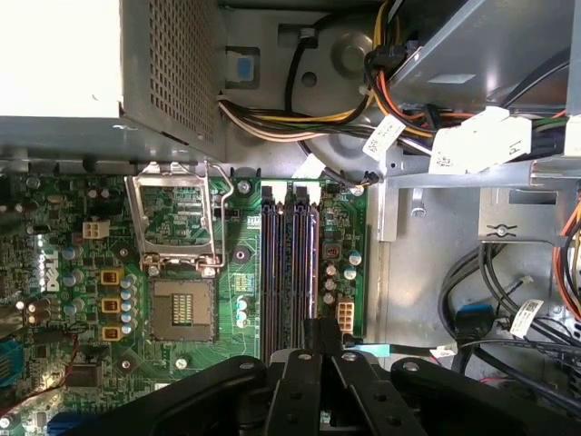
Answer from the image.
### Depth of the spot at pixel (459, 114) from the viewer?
Close to 22.5 cm.

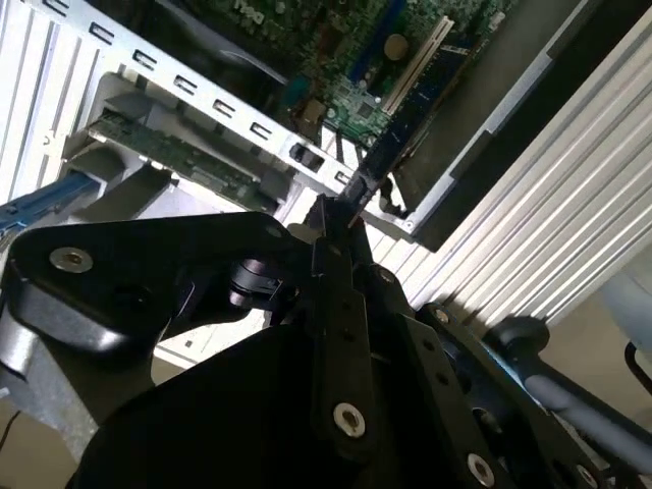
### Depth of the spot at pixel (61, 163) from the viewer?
Close to 39.7 cm.

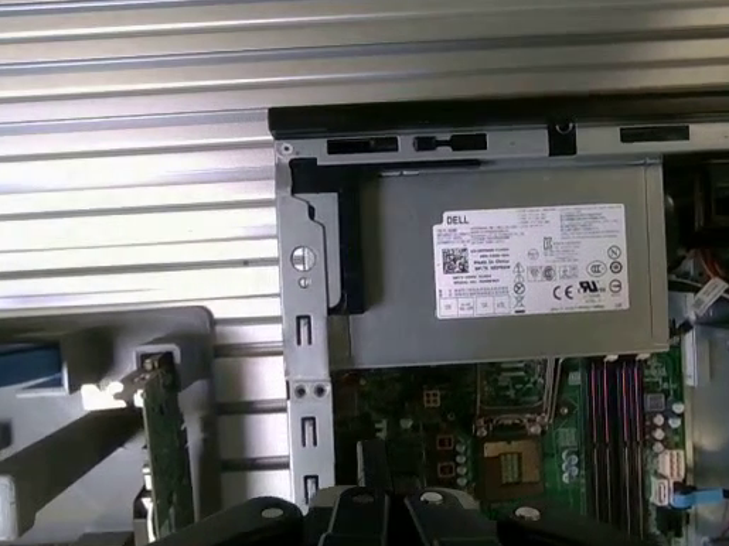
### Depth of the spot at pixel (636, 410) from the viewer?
Close to 36.9 cm.

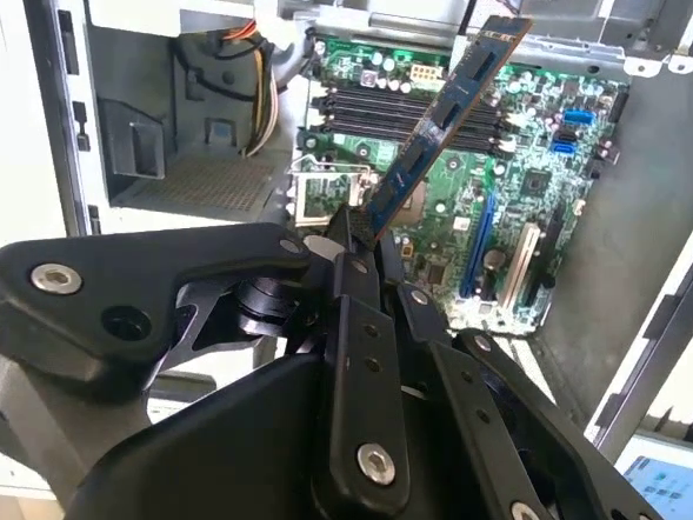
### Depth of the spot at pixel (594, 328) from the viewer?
Close to 36.3 cm.

